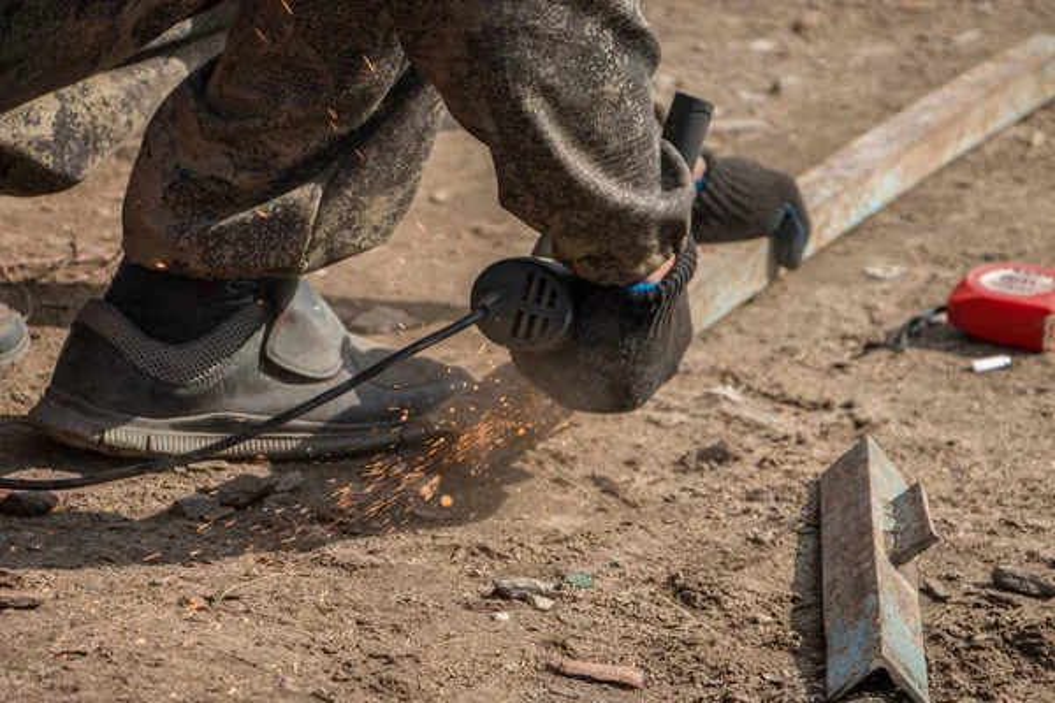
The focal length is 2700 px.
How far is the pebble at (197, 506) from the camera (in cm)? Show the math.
Opposite edges: (174, 500), (230, 515)
True span ≈ 10.6 cm
Apparent span = √((230 − 174)² + (515 − 500)²) = 58 px
Depth = focal length × true span / apparent span = 2700 × 10.6 / 58 = 493.4 cm
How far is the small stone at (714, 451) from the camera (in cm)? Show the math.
Opposite edges: (698, 461), (730, 448)
True span ≈ 7.4 cm
Apparent span = √((730 − 698)² + (461 − 448)²) = 35 px
Depth = focal length × true span / apparent span = 2700 × 7.4 / 35 = 570.9 cm
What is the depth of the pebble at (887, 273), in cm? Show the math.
Opposite edges: (863, 273), (907, 270)
True span ≈ 12.5 cm
Apparent span = √((907 − 863)² + (273 − 270)²) = 44 px
Depth = focal length × true span / apparent span = 2700 × 12.5 / 44 = 767.0 cm
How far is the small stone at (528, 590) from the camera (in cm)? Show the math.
Opposite edges: (492, 589), (556, 589)
True span ≈ 10.8 cm
Apparent span = 556 − 492 = 64 px
Depth = focal length × true span / apparent span = 2700 × 10.8 / 64 = 455.6 cm
